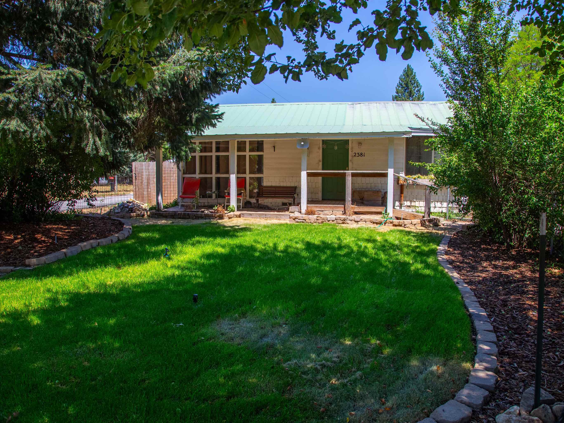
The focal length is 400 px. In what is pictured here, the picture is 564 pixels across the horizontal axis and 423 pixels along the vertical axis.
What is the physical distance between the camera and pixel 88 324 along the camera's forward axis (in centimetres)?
411

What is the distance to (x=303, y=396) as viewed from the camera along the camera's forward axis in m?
3.03

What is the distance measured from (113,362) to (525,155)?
6.70 metres

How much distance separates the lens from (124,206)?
15381mm

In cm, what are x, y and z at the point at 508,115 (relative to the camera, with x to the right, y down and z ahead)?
(394, -167, 703)

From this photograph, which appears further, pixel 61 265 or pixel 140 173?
pixel 140 173

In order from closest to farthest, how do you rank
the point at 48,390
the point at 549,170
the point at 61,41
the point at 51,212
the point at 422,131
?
the point at 48,390
the point at 549,170
the point at 61,41
the point at 51,212
the point at 422,131

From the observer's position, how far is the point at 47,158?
9230 mm

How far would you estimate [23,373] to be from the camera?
3239 millimetres

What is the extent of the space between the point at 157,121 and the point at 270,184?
5.83 m

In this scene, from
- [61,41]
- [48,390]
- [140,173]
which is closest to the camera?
[48,390]

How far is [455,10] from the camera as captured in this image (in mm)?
3707

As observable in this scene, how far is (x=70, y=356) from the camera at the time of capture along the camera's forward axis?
138 inches

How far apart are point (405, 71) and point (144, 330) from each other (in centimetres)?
4722

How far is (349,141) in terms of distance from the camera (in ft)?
51.2

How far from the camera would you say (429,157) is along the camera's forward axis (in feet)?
51.4

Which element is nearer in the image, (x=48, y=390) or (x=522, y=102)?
(x=48, y=390)

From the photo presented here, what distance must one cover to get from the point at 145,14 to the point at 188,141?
10.4m

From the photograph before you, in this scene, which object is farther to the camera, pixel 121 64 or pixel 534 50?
pixel 534 50

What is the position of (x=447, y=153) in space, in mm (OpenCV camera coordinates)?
(3513, -1237, 8553)

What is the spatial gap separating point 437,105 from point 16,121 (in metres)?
15.3

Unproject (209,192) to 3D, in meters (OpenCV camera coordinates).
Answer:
(-2.78, -0.73, 15.51)

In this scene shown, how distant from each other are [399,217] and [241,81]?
8080 millimetres
